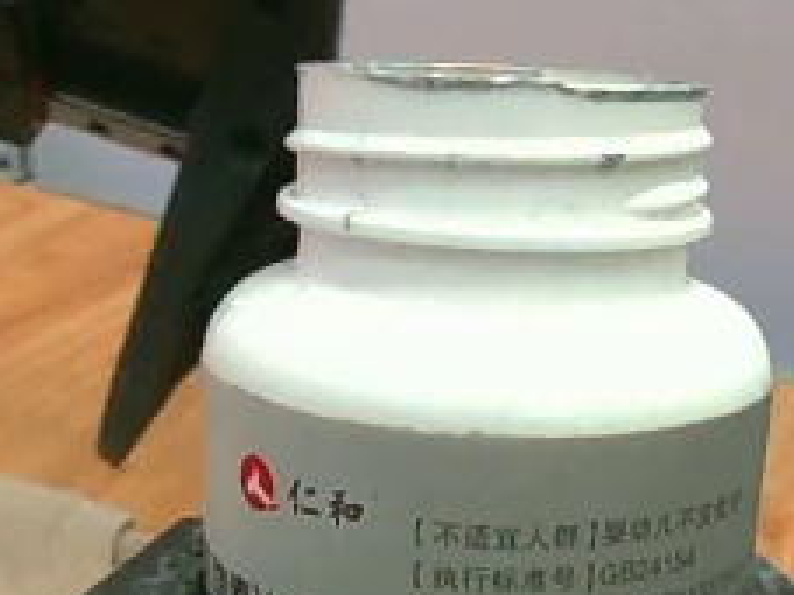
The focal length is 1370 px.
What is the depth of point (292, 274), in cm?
11.4
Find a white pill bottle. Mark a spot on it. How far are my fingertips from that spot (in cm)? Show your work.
Where the fingertips would meet: at (476, 571), depth ≈ 14.9 cm
White pill bottle: at (487, 421), depth ≈ 10.0 cm
Ahead = object depth − fingertip depth = 10.0 − 14.9 = -4.9 cm
Right of the fingertips ≈ 0.1 cm
Down from the fingertips ≈ -1.7 cm
Straight-line distance = √(ahead² + right² + down²) = √((-4.9)² + 0.1² + (-1.7)²) = 5.2 cm
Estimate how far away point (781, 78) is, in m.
0.781
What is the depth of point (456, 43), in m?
0.852
